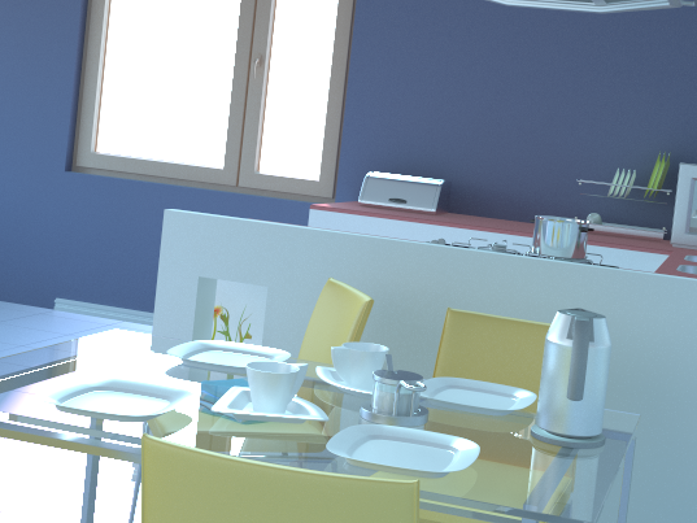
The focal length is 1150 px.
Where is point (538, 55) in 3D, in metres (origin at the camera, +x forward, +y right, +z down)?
(5.18, 0.87, -0.95)

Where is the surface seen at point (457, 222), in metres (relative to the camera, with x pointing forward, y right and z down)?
(4.81, 0.46, -0.16)

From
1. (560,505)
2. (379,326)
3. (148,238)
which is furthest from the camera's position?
(148,238)

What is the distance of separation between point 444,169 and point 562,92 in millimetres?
659

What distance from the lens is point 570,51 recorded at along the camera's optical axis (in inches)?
202

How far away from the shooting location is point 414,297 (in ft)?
10.4

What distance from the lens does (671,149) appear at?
16.5 feet

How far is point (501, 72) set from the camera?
5244mm

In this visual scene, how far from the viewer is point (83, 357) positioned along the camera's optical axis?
2.32 metres

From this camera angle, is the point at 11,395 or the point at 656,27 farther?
the point at 656,27

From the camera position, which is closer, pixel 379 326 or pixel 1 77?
pixel 379 326

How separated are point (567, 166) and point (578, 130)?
172mm

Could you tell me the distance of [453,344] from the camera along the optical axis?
2.67 m

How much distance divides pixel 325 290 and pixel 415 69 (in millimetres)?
2598

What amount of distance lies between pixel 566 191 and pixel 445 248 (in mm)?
2205

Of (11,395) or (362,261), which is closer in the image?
(11,395)

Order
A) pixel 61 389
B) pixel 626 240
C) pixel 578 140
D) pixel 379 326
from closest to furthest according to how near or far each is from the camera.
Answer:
pixel 61 389 < pixel 379 326 < pixel 626 240 < pixel 578 140

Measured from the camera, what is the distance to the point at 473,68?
208 inches

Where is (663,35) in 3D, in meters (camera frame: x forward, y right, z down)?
(4.99, 1.40, -1.01)

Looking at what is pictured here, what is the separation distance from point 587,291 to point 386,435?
1263 millimetres

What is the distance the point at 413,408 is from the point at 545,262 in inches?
44.4

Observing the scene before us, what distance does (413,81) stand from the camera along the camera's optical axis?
17.7ft

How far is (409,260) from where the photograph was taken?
125 inches
